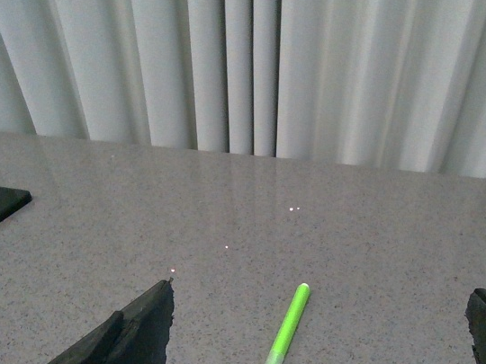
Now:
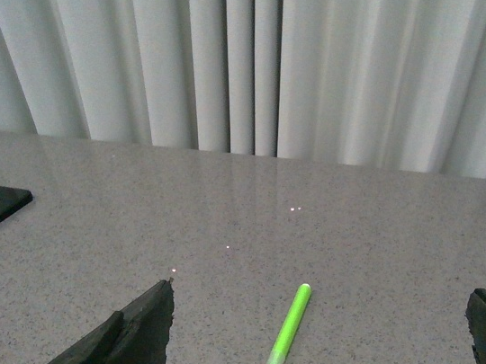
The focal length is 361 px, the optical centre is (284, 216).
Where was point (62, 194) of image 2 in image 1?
[61, 195]
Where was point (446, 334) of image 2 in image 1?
[445, 334]
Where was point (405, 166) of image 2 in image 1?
[404, 166]
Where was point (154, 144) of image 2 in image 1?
[153, 144]
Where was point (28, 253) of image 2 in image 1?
[27, 254]
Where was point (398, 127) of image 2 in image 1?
[397, 126]
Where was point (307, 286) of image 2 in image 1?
[306, 286]
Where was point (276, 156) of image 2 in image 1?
[275, 156]
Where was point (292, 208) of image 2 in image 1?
[290, 208]
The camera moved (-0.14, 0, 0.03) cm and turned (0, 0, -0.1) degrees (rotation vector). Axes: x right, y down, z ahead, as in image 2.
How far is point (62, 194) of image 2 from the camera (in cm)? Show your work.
In image 1: (61, 195)
Lens distortion: small
With the camera's turn undone = (61, 195) rotated by (0, 0, 0.1) degrees = (61, 195)
Shift in x = 61 - 62 = -1 px, too small to triangulate
Estimated depth ~ 58.7 cm
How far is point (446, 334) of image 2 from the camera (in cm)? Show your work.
In image 1: (445, 334)
Lens distortion: small
With the camera's turn undone = (445, 334) rotated by (0, 0, 0.1) degrees = (445, 334)
Shift in x = 445 - 446 = -1 px, too small to triangulate
Estimated depth ~ 37.5 cm
